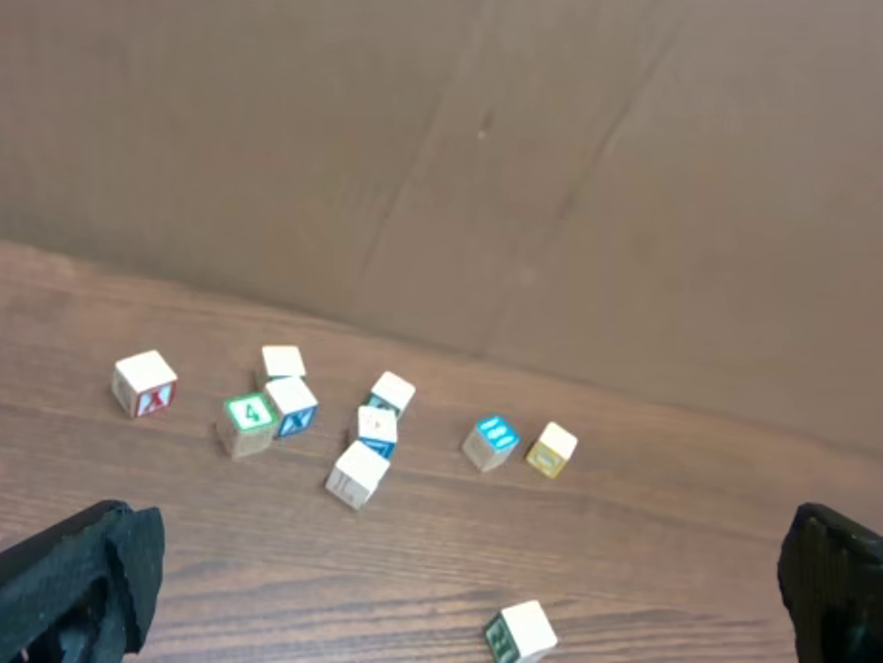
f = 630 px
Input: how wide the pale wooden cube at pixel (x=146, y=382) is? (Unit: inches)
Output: approximately 1.7 inches
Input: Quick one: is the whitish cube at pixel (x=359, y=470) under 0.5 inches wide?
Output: no
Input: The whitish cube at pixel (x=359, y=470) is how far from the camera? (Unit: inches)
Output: approximately 17.4 inches
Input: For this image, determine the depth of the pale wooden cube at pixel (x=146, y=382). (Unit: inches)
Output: approximately 16.7 inches
